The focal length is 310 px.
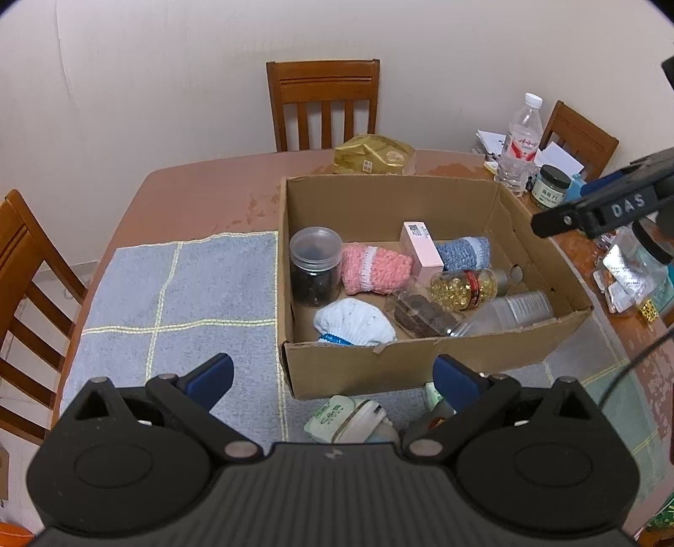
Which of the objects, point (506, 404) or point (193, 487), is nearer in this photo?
point (193, 487)

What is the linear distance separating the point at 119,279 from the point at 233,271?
16.9 cm

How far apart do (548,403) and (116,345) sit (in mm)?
379

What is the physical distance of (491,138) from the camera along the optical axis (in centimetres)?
98.1

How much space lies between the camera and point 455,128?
3.562 ft

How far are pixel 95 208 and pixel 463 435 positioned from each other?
149.3 centimetres

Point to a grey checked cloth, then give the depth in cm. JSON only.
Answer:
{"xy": [177, 295], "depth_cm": 34.0}

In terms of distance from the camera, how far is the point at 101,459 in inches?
1.75

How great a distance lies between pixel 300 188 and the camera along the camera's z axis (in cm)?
33.6

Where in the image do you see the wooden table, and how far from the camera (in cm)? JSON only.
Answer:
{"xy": [202, 198], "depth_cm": 47.9}

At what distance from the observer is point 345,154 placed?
1.637 feet

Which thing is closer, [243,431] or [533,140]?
[243,431]

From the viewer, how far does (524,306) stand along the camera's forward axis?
26.9 cm

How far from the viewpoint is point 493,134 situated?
1021 mm

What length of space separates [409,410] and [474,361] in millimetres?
75

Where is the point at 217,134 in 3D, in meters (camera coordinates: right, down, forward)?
(-0.413, -0.528, 0.971)

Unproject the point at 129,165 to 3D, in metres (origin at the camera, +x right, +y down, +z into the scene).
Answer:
(-0.786, -0.454, 0.957)

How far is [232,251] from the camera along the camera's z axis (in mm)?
386

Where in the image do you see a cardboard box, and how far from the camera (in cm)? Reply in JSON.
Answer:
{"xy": [421, 362], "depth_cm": 22.4}
